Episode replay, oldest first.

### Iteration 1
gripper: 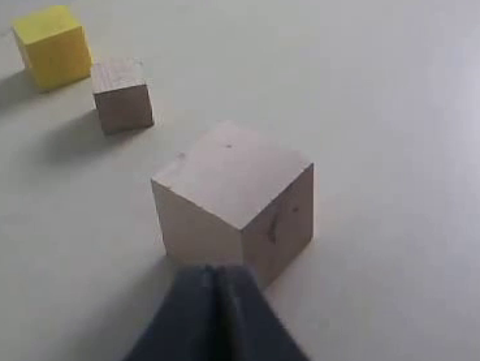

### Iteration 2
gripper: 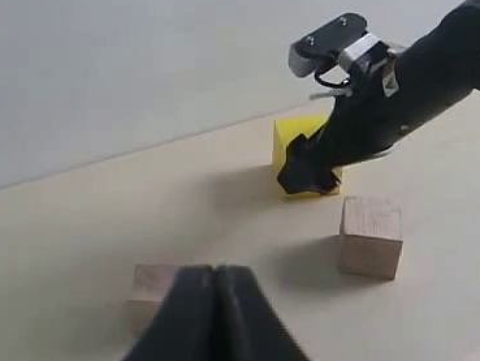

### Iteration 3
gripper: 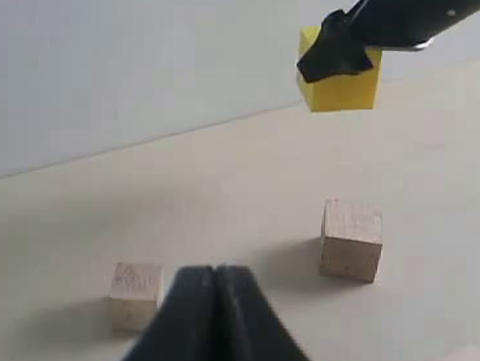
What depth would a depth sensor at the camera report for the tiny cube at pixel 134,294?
about 50.7 centimetres

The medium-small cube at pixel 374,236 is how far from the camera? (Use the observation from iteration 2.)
about 55.2 centimetres

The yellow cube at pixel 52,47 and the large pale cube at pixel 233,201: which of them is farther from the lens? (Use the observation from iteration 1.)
the yellow cube

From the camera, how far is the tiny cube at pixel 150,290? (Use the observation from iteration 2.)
about 51.4 centimetres

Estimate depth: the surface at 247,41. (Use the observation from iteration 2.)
about 70.2 centimetres

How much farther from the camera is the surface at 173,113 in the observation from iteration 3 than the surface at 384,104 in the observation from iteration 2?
21.3 centimetres

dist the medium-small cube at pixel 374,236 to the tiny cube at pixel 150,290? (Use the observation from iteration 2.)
about 19.3 centimetres

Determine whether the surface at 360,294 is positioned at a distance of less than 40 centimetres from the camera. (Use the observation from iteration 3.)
no

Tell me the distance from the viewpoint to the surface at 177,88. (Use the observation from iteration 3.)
about 70.5 centimetres

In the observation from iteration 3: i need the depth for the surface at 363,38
about 53.1 centimetres

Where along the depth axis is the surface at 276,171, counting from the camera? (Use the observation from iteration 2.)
about 68.0 centimetres

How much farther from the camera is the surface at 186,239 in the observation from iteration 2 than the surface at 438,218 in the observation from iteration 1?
12.0 centimetres

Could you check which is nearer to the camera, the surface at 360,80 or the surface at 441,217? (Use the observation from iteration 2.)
the surface at 360,80

